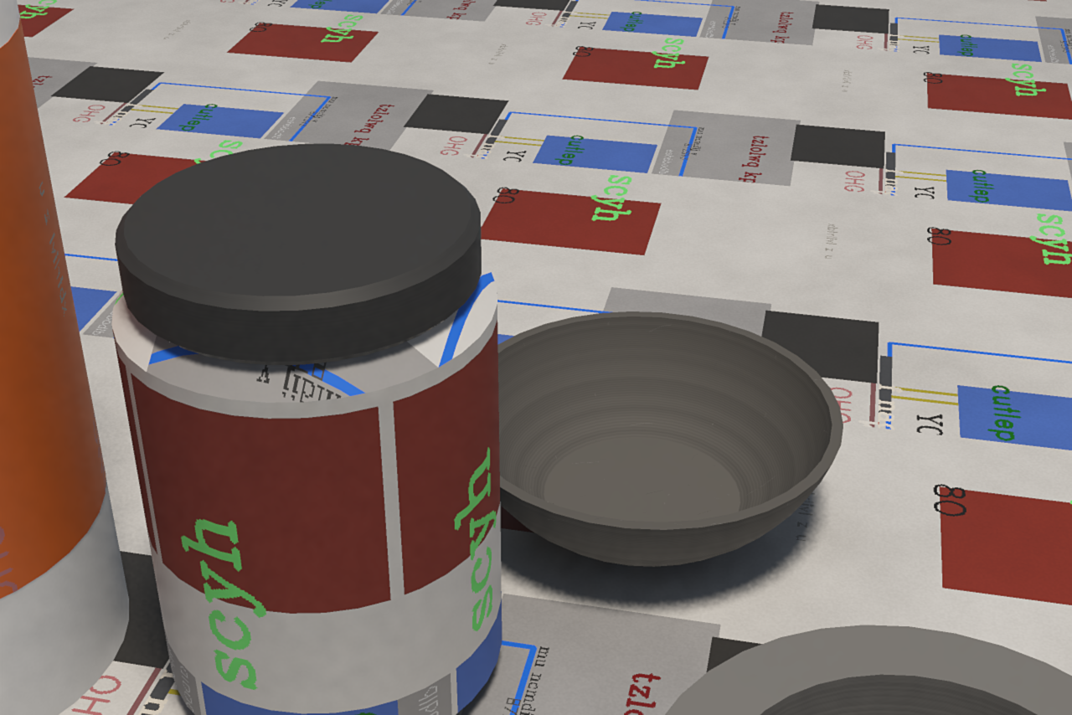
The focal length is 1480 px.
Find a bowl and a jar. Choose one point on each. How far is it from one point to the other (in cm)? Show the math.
Bowl: pixel (657, 435), depth ~ 43.7 cm
Jar: pixel (316, 429), depth ~ 28.2 cm
Gap across the image ~ 7.8 cm
Depth gap = 43.7 - 28.2 = 15.5 cm
Straight-line distance = sqrt(gap across the image**2 + depth gap**2) = sqrt(7.8**2 + 15.5**2) = 17.4 cm
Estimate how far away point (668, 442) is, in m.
0.435
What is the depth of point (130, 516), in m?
0.411
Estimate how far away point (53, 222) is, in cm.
31.5
